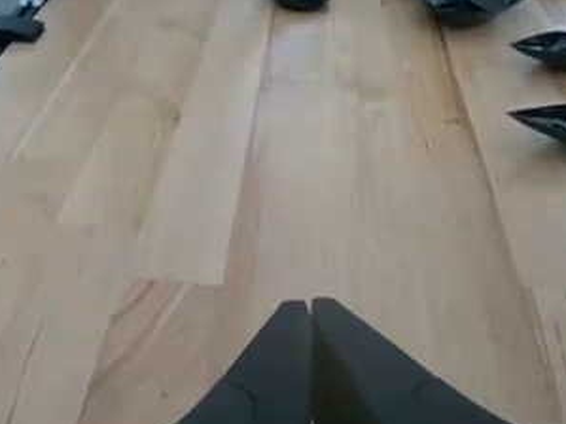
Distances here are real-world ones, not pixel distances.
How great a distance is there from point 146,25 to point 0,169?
0.20m

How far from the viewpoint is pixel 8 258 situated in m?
0.29

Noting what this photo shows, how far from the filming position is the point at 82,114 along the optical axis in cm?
38.9

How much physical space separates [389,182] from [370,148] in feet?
0.11

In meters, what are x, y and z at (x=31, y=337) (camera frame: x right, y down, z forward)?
(-0.108, 0.054, 0.257)

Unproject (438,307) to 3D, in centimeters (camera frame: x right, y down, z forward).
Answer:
(6.9, 4.3, 27.9)

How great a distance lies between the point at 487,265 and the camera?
300 mm

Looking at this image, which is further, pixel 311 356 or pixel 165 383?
pixel 165 383

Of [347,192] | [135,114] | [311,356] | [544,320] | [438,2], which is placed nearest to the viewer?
[311,356]

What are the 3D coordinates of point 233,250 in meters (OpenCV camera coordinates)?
(-0.025, 0.019, 0.302)

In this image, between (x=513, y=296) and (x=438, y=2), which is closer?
(x=513, y=296)

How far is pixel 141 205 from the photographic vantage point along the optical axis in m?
0.33

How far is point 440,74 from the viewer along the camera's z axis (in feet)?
1.45

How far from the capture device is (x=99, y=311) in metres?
0.27

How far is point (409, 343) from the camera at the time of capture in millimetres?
263

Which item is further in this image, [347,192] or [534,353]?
[347,192]

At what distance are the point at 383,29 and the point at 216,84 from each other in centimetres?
15.4

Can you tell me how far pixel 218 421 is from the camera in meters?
0.06

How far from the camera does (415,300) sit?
28.2 centimetres

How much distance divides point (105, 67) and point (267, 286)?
0.24m

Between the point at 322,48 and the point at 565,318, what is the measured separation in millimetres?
273

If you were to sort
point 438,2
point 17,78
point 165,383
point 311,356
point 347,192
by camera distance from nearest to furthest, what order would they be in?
point 311,356 < point 165,383 < point 347,192 < point 17,78 < point 438,2

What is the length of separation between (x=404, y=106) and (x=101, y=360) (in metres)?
0.26
